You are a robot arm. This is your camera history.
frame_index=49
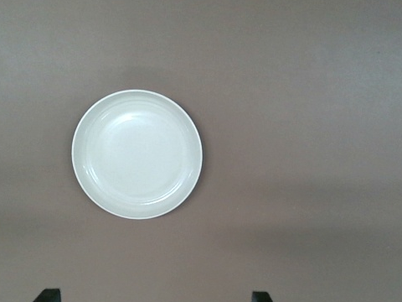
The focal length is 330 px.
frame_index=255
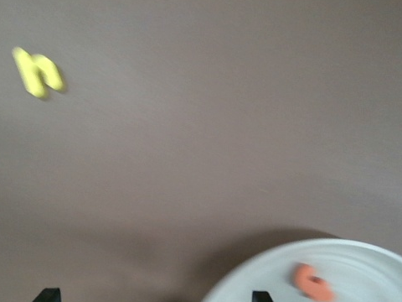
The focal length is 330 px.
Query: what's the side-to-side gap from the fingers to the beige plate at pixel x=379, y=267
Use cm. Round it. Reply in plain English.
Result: It's 15 cm to the right.
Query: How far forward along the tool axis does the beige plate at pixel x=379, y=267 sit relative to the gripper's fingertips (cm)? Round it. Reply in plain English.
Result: The beige plate at pixel x=379, y=267 is 6 cm ahead.
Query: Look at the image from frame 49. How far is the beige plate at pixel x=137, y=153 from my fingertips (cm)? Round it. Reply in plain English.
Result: 37 cm in a straight line.
